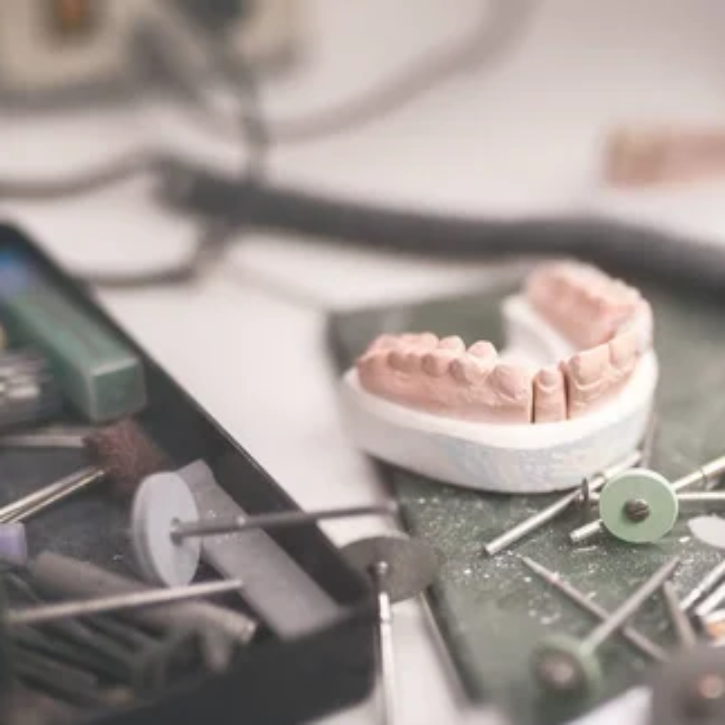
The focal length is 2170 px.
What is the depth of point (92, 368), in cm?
43.1
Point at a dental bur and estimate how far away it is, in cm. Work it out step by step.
Position in the image: (186, 531)
Endpoints: (130, 533), (394, 509)
Apparent size = sqrt((394 - 130)^2 + (533 - 509)^2) = 265 px
Actual size: about 4.7 cm
Depth = focal length * actual size / apparent size = 2170 * 4.7 / 265 = 38.5 cm
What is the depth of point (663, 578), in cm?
40.0
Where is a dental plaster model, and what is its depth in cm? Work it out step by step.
Position in the image: (513, 390)
Endpoints: (350, 435), (654, 352)
Apparent size = sqrt((654 - 350)^2 + (435 - 352)^2) = 315 px
Actual size: about 6.2 cm
Depth = focal length * actual size / apparent size = 2170 * 6.2 / 315 = 42.7 cm
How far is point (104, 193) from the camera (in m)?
0.56
